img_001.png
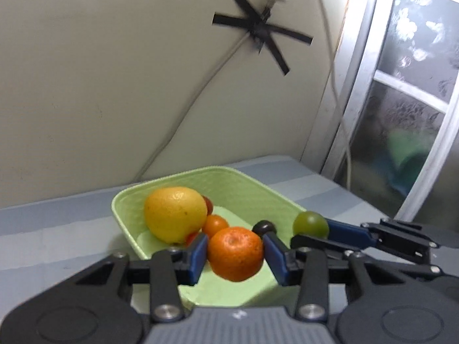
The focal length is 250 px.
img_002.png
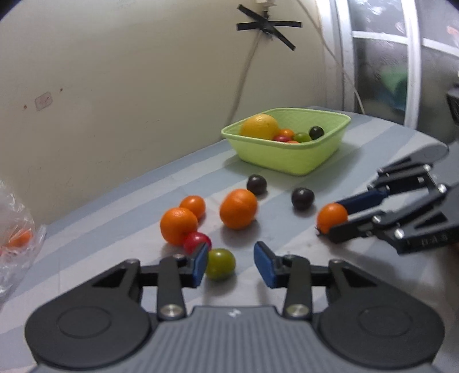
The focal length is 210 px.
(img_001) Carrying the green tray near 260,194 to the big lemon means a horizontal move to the left in the frame.
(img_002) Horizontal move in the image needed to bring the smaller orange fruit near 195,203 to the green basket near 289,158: right.
